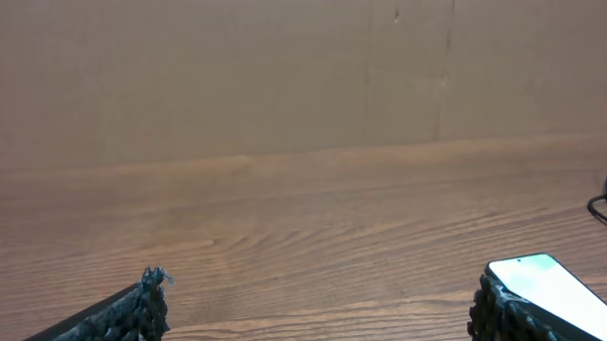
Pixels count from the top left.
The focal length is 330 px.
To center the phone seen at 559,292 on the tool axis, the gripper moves 223 millimetres to the right and 155 millimetres down.
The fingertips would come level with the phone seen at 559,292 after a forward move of 158 millimetres.
